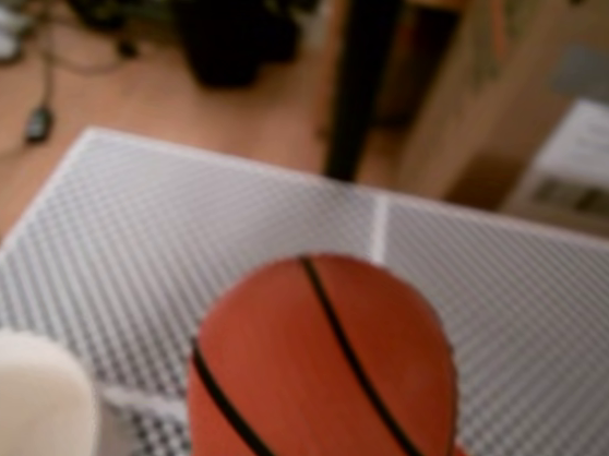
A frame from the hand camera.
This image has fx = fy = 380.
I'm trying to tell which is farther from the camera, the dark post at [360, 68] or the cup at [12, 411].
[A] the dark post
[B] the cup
A
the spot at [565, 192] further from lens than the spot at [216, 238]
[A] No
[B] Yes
B
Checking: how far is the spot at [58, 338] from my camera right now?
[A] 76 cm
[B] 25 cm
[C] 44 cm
B
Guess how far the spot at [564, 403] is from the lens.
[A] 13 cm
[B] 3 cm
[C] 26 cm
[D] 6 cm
C
